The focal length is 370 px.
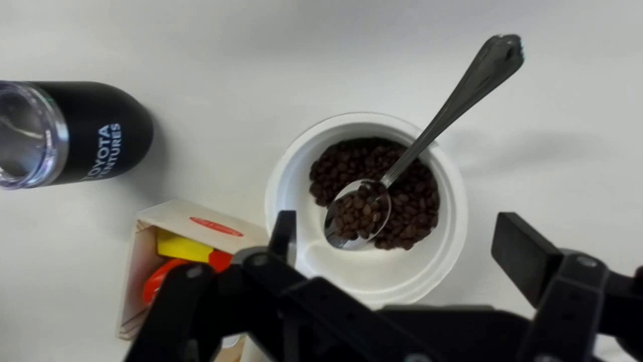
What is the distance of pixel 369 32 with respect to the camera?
31.3cm

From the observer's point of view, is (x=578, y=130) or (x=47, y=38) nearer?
(x=578, y=130)

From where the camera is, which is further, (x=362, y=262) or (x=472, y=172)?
(x=362, y=262)

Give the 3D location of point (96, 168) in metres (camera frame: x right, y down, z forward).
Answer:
(-0.193, -0.012, 0.312)

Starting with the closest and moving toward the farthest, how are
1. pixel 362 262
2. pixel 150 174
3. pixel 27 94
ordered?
pixel 27 94, pixel 362 262, pixel 150 174

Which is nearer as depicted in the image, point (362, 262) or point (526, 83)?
point (526, 83)

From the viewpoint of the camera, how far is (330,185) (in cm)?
33.9

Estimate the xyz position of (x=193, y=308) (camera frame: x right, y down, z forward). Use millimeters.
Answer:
(-33, 31, 92)

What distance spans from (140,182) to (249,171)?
12.7 cm

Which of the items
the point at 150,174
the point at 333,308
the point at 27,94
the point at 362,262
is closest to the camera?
the point at 333,308

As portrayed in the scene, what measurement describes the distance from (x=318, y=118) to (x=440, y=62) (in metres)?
0.113

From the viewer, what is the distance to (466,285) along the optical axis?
1.078 ft

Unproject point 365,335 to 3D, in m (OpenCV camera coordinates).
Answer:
(0.008, 0.032, 0.076)

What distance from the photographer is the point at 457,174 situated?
278 millimetres

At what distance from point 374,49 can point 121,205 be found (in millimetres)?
314

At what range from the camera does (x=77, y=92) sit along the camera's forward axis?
297 millimetres

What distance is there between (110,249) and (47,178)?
163 millimetres

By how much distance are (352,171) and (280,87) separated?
0.336ft

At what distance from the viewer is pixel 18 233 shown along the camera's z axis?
45.3 centimetres

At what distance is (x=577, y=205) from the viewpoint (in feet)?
0.973

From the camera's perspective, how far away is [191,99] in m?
0.365

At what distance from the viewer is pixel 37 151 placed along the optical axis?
0.271 m

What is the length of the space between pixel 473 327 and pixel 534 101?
260 millimetres
